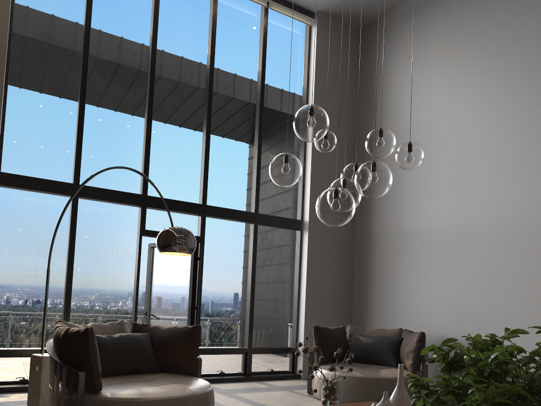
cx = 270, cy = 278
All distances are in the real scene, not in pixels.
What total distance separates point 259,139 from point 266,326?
2.90m

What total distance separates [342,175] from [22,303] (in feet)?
13.7

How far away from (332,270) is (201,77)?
3.56m

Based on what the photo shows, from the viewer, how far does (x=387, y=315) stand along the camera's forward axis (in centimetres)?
704

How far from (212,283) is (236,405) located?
2207 mm

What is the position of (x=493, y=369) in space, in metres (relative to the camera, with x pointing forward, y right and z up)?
(0.54, 0.26, -0.11)

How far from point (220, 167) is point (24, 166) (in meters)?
2.61

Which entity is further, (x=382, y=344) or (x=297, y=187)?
(x=297, y=187)

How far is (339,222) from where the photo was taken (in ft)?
8.95

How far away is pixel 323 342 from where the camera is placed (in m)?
5.94

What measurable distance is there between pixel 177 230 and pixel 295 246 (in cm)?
409

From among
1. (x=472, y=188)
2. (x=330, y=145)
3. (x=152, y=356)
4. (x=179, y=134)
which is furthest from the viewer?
(x=179, y=134)

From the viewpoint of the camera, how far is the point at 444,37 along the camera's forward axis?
6.47 m

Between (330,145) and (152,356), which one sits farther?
(152,356)

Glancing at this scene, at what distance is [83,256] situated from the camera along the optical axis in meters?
5.90

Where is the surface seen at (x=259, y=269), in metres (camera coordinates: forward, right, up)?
(7.18, -0.18, 0.13)

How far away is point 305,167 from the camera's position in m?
7.54

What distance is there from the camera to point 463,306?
5904mm

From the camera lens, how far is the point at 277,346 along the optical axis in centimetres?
732

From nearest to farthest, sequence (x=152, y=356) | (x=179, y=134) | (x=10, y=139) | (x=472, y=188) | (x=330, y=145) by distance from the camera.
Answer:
(x=330, y=145) < (x=152, y=356) < (x=10, y=139) < (x=472, y=188) < (x=179, y=134)

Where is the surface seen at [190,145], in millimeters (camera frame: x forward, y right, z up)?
(6672, -1147, 1913)

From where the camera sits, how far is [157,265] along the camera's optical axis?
693 cm

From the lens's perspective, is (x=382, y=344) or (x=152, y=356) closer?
(x=152, y=356)
